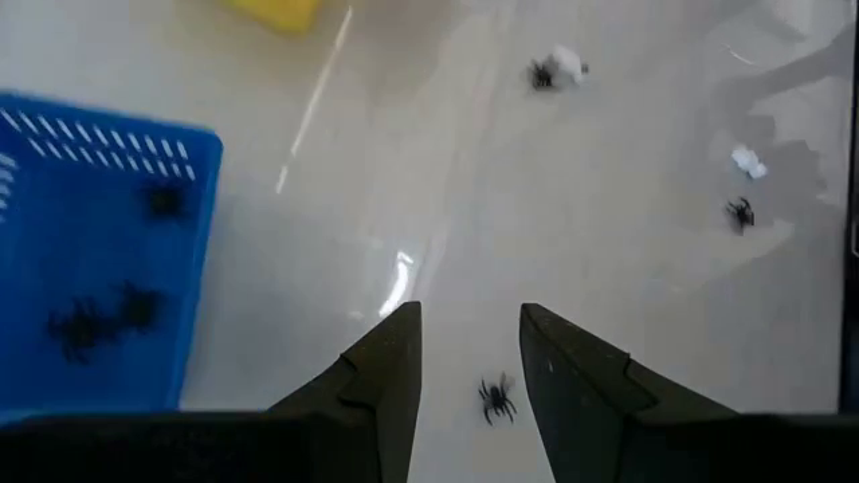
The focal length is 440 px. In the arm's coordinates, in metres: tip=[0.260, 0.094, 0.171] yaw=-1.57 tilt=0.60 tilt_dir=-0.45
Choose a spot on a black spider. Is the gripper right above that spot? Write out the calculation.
Black spider: pixel (82, 329)
Where the gripper would land: (370, 323)
Error right in the image ≈ -0.153 m
Error up in the image ≈ -0.004 m
Image right, in the arm's axes = (cos(yaw), sin(yaw)) = (cos(-1.57), sin(-1.57)) = (0.001, -1.000)
Image up, in the arm's axes = (-sin(yaw), cos(yaw)) = (1.000, 0.001)
Move = error right × image right + error up × image up = -0.153 × (0.001, -1.000) + (-0.004) × (1.000, 0.001) = (-0.004, 0.153) m
Target = tip + move = (0.260, 0.094) + (-0.004, 0.153) = (0.256, 0.247) m
Length of the move = √((-0.004)² + 0.153²) = 0.153 m
Lined up (within 0.02 m)? 0.153 ≥ 0.02, so no
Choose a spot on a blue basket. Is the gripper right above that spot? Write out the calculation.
Blue basket: pixel (97, 234)
Where the gripper would land: (370, 323)
Error right in the image ≈ -0.152 m
Error up in the image ≈ 0.047 m
Image right, in the arm's axes = (cos(yaw), sin(yaw)) = (cos(-1.57), sin(-1.57)) = (0.001, -1.000)
Image up, in the arm's axes = (-sin(yaw), cos(yaw)) = (1.000, 0.001)
Move = error right × image right + error up × image up = -0.152 × (0.001, -1.000) + 0.047 × (1.000, 0.001) = (0.047, 0.152) m
Target = tip + move = (0.260, 0.094) + (0.047, 0.152) = (0.307, 0.246) m
Length of the move = √(0.047² + 0.152²) = 0.159 m
Lined up (within 0.02 m)? 0.159 ≥ 0.02, so no
